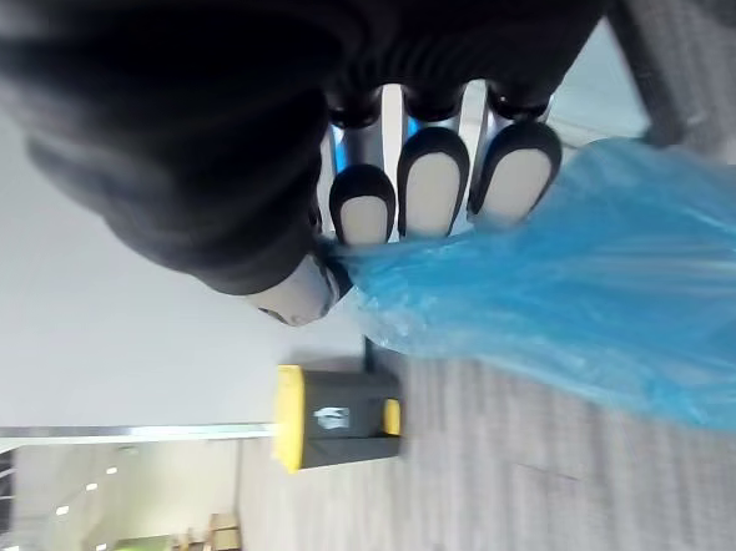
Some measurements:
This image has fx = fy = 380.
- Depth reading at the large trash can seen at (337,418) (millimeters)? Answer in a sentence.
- The distance between the lens and the large trash can seen at (337,418) is 1413 mm.
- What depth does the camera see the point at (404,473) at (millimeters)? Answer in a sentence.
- The picture puts the point at (404,473) at a depth of 1154 mm.
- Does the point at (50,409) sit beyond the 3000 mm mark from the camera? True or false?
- false
